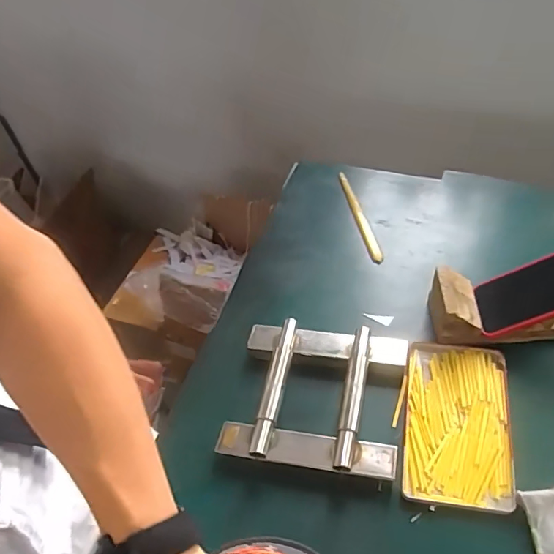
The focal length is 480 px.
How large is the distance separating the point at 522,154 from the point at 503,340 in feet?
3.692

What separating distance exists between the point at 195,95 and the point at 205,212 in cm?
72.7

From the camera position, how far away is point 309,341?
1.917 ft

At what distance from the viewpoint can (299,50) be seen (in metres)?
1.526

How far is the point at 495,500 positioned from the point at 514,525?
1.14 inches

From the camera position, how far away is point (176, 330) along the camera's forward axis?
3.912ft

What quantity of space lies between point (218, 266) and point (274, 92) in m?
0.708

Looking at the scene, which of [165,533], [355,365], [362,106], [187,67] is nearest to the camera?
[165,533]

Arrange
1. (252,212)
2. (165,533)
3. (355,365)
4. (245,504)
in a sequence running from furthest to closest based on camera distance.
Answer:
(252,212)
(355,365)
(245,504)
(165,533)

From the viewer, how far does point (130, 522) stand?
0.255 metres

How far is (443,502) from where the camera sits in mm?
454

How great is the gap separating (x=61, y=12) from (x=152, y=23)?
0.326m

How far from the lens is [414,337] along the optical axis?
1.963 feet

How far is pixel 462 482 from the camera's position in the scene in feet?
1.529

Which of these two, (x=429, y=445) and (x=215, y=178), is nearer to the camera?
(x=429, y=445)

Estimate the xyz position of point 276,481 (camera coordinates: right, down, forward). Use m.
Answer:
(0.000, 0.222, 0.491)

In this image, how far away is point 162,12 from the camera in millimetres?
1638

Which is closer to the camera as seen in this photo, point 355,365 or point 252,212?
point 355,365

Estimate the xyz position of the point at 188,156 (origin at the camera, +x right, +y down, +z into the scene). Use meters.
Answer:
(-0.299, -0.406, 1.760)

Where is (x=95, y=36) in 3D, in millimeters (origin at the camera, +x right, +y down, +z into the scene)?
(-601, -791, 1789)

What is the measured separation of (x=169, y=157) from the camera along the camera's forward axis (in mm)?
1777

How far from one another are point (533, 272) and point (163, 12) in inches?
58.67
